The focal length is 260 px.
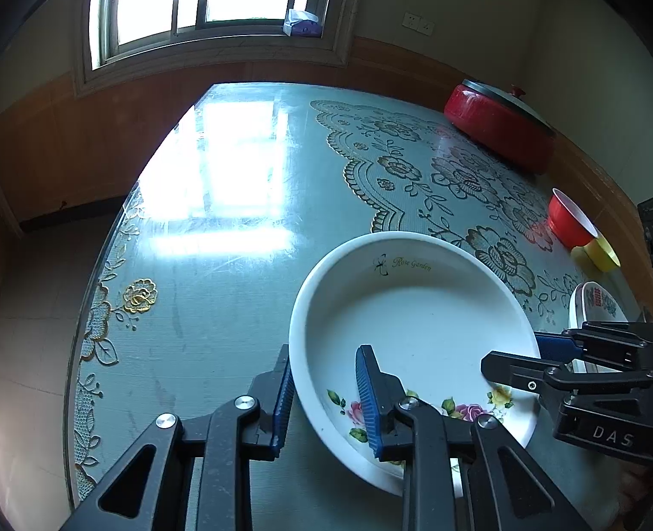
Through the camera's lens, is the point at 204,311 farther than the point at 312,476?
Yes

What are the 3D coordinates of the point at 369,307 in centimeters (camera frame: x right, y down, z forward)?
(2.4, 2.3, 14.2)

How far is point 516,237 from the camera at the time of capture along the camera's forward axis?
0.260 metres

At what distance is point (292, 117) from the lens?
35.4 cm

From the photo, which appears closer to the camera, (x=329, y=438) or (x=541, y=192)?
(x=329, y=438)

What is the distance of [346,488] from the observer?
8.8 cm

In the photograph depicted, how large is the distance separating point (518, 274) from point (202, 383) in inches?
11.01

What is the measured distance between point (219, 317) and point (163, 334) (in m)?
0.034

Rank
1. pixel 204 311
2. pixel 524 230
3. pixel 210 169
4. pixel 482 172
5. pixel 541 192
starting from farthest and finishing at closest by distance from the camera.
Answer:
1. pixel 541 192
2. pixel 482 172
3. pixel 524 230
4. pixel 210 169
5. pixel 204 311

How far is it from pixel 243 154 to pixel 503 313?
0.906 ft

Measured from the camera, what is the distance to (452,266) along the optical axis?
0.153 m

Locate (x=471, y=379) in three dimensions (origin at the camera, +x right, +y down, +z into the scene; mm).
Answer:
(84, 64, 124)

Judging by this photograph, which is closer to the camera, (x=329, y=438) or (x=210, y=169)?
(x=329, y=438)

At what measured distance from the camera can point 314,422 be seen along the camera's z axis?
77mm

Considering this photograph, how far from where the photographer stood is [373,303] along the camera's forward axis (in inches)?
5.67

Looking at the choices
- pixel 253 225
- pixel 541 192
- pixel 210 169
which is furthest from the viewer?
pixel 541 192

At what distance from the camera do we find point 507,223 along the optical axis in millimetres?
276

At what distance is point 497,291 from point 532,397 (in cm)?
7.2

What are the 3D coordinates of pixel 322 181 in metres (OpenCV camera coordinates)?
(-0.003, -0.078, 0.236)

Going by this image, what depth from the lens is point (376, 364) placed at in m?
0.098

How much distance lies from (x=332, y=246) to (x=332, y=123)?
0.268 meters

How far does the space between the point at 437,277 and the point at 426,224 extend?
0.089 m

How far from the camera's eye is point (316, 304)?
0.119 m
